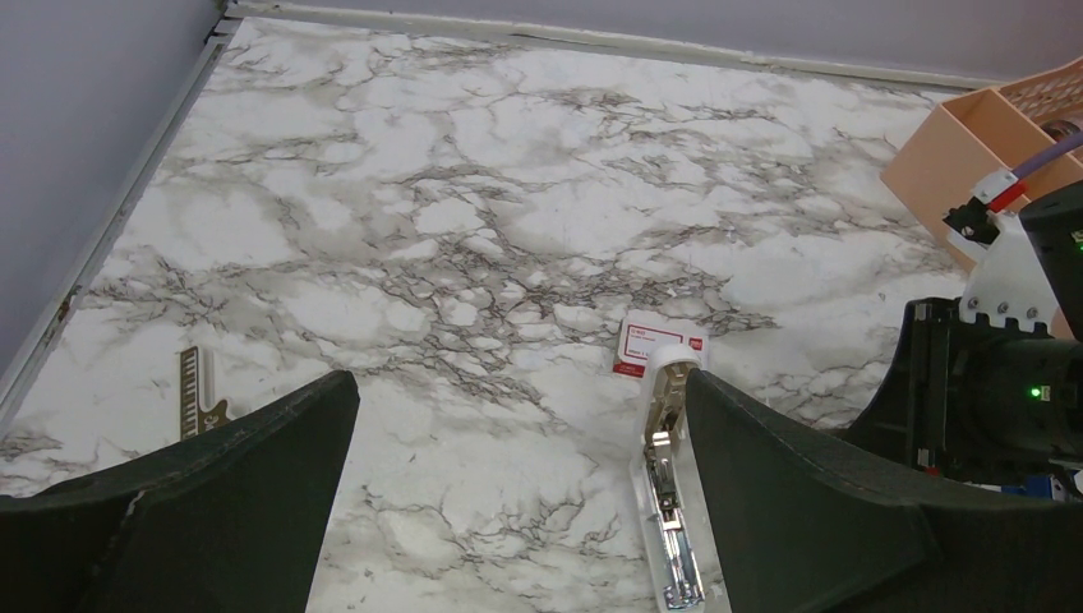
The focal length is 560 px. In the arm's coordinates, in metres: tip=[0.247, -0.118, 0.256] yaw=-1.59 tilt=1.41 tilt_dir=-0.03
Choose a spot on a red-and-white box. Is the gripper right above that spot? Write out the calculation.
Red-and-white box: pixel (648, 331)
Going straight down, the gripper lands at: (503, 536)
Gap right in the image ≈ 0.106 m
Gap up in the image ≈ 0.146 m
Image right, in the arm's axes = (cos(yaw), sin(yaw)) = (cos(-1.59), sin(-1.59)) = (-0.019, -1.000)
Image up, in the arm's axes = (-sin(yaw), cos(yaw)) = (1.000, -0.019)
Move = gap right × image right + gap up × image up = 0.106 × (-0.019, -1.000) + 0.146 × (1.000, -0.019) = (0.144, -0.109) m
New position = tip + move = (0.247, -0.118) + (0.144, -0.109) = (0.391, -0.227) m
Length of the move = √(0.144² + (-0.109)²) = 0.181 m
Lined up (within 0.02 m)? 0.181 ≥ 0.02, so no
